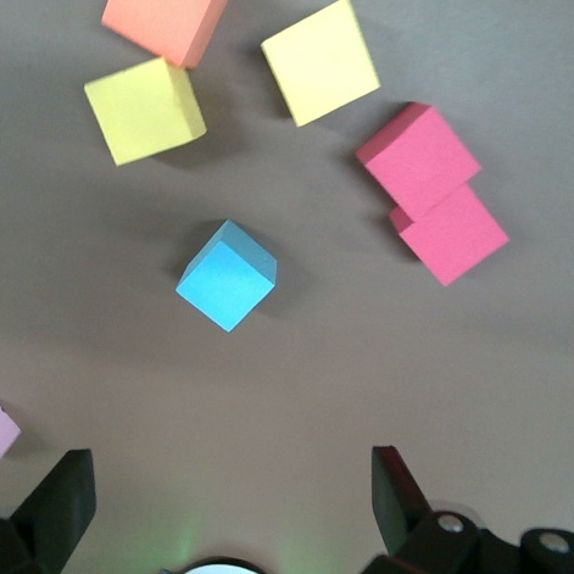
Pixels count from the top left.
Is the blue block at (230,274) the wrong answer to 'which is more to the left in this image, the blue block at (230,274) or the yellow block at (319,61)?'
No
With image x growing to the right, if the target is the blue block at (230,274) and the gripper is at the yellow block at (319,61), is the error (target x minus gripper x) negative or positive?
Negative
Which way should I slide the crop box to centre the orange block at (171,22), left or right?
Left
